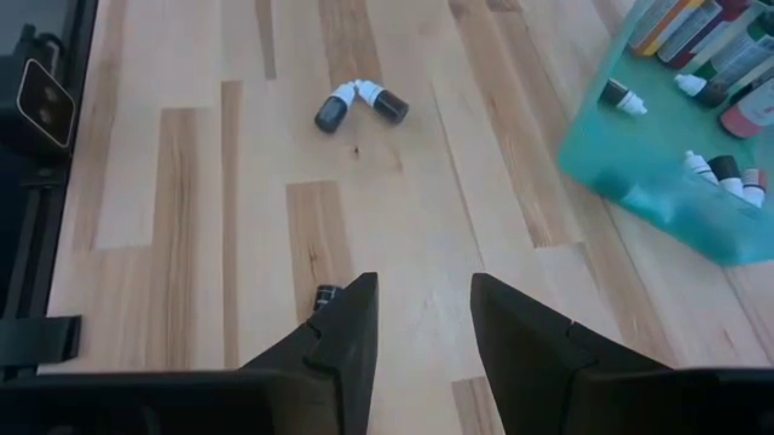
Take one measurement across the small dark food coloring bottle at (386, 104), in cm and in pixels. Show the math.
Actual size ≈ 4.9 cm
Endpoints: (355, 84), (404, 116)
Size in pixels = √((404 - 355)² + (116 - 84)²) = 59 px
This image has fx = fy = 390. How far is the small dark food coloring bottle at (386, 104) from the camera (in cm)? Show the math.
Depth = focal length · actual size / size in pixels = 390 · 4.9 / 59 = 32.4 cm
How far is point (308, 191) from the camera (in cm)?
28.7
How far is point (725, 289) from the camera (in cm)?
30.7
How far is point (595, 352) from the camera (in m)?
0.06
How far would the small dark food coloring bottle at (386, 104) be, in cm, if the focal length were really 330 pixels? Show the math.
Depth = focal length · actual size / size in pixels = 330 · 4.9 / 59 = 27.4 cm
